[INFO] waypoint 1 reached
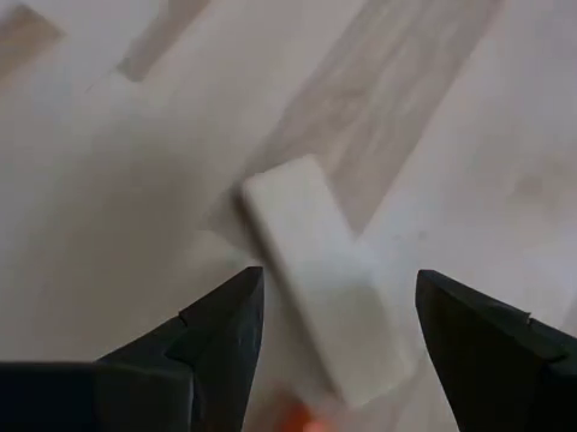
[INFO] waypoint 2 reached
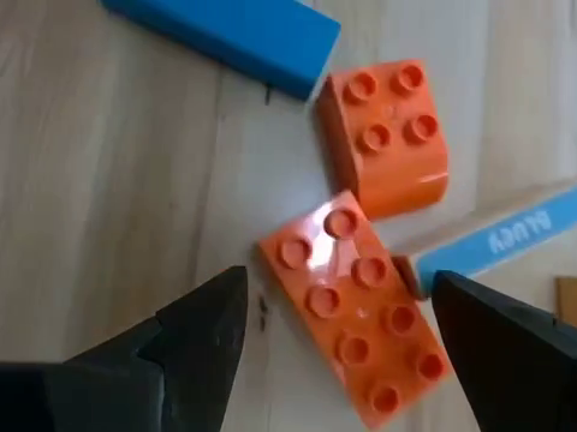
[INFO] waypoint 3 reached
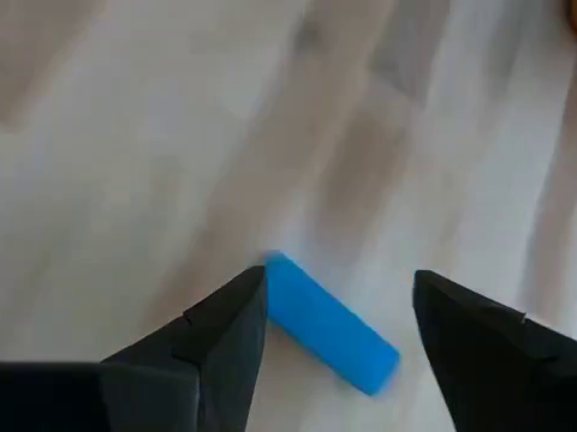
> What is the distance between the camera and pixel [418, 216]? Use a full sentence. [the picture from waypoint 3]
Looking through the camera, pixel [418, 216] is about 20.9 cm away.
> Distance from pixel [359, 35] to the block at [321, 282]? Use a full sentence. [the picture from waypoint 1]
The actual distance between the block at [321, 282] and pixel [359, 35] is close to 9.4 cm.
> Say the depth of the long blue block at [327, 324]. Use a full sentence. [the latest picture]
The camera sees the long blue block at [327, 324] at a depth of 17.1 cm.
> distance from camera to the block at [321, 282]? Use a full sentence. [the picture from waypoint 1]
The image puts the block at [321, 282] at a depth of 13.0 cm.
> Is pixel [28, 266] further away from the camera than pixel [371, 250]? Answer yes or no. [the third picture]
No.
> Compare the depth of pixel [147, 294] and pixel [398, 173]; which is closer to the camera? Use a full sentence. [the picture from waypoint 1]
For pixel [147, 294] versus pixel [398, 173], closer to the camera is pixel [147, 294].
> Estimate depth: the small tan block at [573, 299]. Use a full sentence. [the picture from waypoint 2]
The distance from the camera to the small tan block at [573, 299] comes out to 13.4 cm.
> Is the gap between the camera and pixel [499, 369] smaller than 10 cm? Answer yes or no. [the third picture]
Yes.
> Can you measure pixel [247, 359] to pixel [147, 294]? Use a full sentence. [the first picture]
The straight-line distance between pixel [247, 359] and pixel [147, 294] is 4.8 cm.
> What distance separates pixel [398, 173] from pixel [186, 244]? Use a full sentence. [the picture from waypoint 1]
The Euclidean distance from pixel [398, 173] to pixel [186, 244] measures 7.8 cm.
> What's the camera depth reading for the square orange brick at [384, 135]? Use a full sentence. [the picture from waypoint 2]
The scene depth at the square orange brick at [384, 135] is 11.5 cm.
